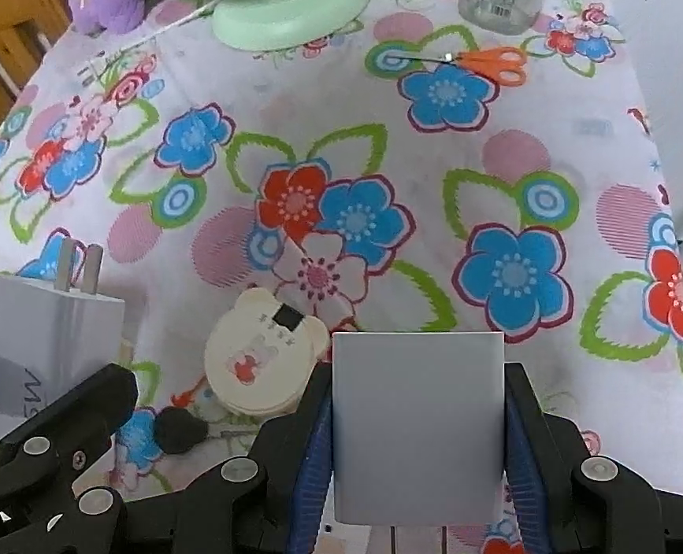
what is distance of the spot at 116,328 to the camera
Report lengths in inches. 5.6 inches
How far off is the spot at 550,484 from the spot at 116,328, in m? 0.129 metres
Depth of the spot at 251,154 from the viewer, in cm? 37.9 centimetres
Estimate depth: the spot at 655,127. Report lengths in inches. 24.9 inches
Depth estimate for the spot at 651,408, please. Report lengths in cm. 24.7 centimetres
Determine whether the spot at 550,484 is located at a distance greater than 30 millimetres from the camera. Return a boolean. true
